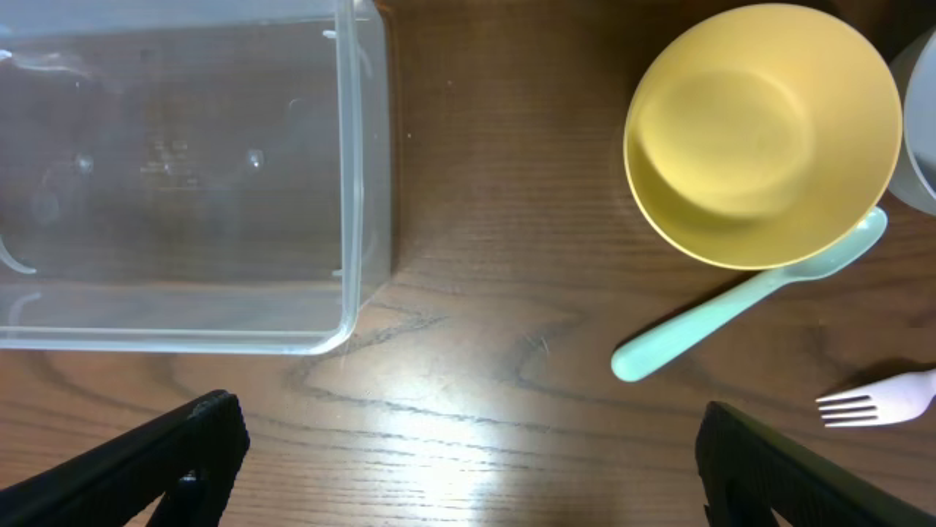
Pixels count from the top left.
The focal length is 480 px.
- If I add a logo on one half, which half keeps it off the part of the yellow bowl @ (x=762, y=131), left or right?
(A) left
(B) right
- A
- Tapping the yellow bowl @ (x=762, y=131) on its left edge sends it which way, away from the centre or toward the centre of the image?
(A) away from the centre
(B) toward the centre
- A
